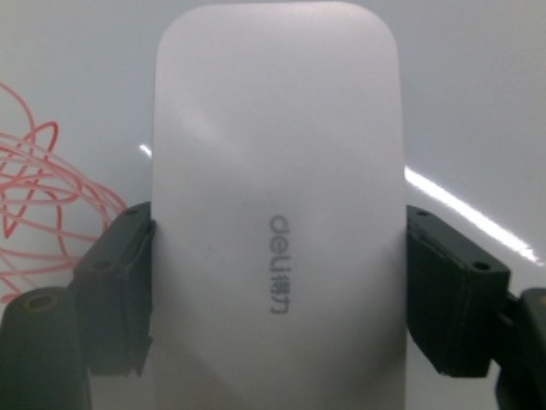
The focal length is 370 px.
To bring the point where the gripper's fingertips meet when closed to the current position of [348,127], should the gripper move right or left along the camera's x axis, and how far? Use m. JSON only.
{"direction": "right", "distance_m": 0.019}

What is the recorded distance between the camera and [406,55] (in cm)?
14.3

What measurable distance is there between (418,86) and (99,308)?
13.0 centimetres

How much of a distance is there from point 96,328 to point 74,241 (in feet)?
0.272

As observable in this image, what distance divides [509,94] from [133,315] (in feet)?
0.470

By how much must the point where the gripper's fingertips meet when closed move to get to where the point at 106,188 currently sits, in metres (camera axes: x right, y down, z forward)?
(-0.062, -0.013, 0.025)

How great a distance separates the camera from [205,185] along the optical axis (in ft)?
0.275

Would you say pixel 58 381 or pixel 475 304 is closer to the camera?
pixel 58 381

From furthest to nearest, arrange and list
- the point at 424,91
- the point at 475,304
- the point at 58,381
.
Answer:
the point at 424,91 > the point at 475,304 > the point at 58,381

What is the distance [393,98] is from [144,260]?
0.067 meters

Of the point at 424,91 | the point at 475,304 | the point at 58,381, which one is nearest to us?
the point at 58,381

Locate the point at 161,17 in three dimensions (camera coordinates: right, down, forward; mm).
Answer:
(-44, -73, 141)

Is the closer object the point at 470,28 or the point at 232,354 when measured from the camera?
the point at 232,354

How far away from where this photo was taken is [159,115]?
0.086 metres

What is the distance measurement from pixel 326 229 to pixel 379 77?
0.123 ft

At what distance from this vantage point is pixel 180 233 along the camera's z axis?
8.3 cm

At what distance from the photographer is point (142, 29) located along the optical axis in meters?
0.141

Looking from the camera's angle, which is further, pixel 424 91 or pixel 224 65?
pixel 424 91

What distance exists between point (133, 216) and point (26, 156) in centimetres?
9.0

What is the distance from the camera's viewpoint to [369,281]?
0.281 ft

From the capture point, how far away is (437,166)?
5.45 inches

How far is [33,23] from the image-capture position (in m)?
0.147

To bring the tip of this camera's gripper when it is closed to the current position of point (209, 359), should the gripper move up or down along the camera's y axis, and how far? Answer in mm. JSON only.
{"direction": "down", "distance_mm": 29}

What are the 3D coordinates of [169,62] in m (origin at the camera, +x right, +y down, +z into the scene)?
(-0.025, -0.034, 0.087)

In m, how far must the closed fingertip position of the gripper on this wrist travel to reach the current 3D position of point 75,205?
0.079

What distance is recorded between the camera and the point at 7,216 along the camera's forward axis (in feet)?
0.462

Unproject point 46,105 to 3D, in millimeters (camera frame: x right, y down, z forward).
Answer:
(-93, -41, 143)
